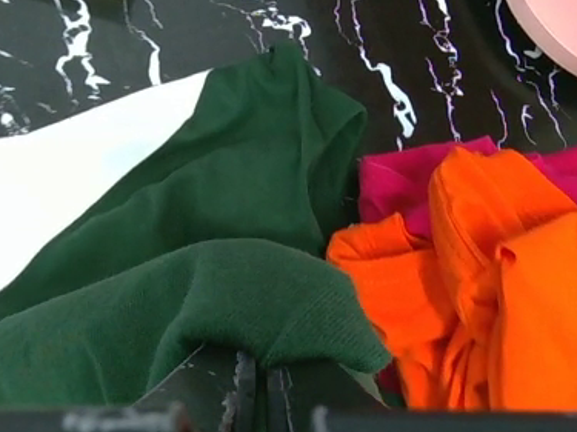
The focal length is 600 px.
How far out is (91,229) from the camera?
1.031ft

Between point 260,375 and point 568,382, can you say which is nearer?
point 260,375

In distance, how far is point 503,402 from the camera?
25.7cm

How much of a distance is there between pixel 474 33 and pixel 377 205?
0.511ft

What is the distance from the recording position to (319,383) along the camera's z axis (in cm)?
8.8

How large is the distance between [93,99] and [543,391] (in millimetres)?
290

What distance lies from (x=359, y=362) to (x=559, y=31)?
0.358m

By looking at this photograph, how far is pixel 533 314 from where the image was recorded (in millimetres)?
249

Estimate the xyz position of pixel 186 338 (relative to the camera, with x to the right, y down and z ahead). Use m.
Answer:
(-0.018, 0.022, 0.107)

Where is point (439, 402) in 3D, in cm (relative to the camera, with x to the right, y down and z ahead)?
(7.6, 9.4, 30.4)

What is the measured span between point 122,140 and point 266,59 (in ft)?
0.326

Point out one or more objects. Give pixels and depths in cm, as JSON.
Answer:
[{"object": "dark green sleeve", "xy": [231, 162], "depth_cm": 33.8}]

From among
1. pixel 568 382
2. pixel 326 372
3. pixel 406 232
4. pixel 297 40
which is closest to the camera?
pixel 326 372

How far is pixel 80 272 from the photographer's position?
12.29 inches

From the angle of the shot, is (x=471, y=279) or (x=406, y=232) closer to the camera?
(x=471, y=279)

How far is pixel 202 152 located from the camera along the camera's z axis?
13.38 inches

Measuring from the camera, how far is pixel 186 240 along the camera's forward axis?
12.74 inches

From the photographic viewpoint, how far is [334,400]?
3.23 inches
